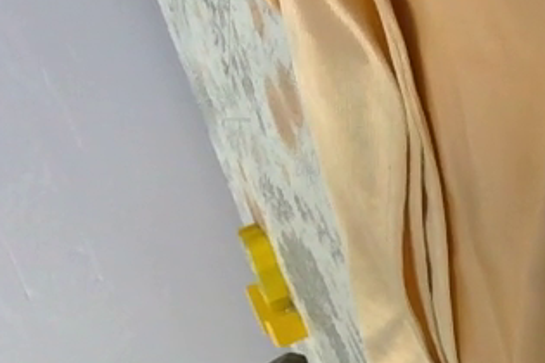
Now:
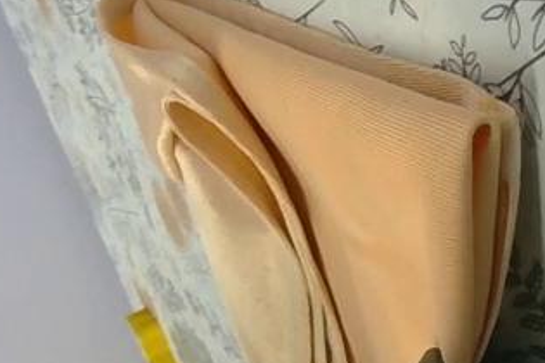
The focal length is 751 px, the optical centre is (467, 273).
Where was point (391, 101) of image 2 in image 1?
out of view
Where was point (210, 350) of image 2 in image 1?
[316, 257]
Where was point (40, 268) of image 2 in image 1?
[159, 182]
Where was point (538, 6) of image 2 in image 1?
out of view
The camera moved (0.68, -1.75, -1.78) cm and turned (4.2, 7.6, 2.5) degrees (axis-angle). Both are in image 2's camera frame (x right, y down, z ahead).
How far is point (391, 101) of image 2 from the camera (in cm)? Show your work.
In image 1: out of view, so can't triangulate
Depth by eye ≈ 12.8 cm
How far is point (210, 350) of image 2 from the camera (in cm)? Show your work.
In image 1: (316, 257)
Lens distortion: small
With the camera's turn undone = (316, 257) rotated by (-4.2, -7.6, -2.5) degrees = (209, 322)
Shift in y = 322 - 350 = -28 px
Pixels from centre = 322 - 273 = 49 px
Depth = (focal length * move down - pixels from centre * move ahead) / shift = (751 * (-1.75) - 49 * (-1.78)) / (-28) = (-1314.25 - (-87.22)) / (-28) = -1227.03 / (-28) = 43.8 cm
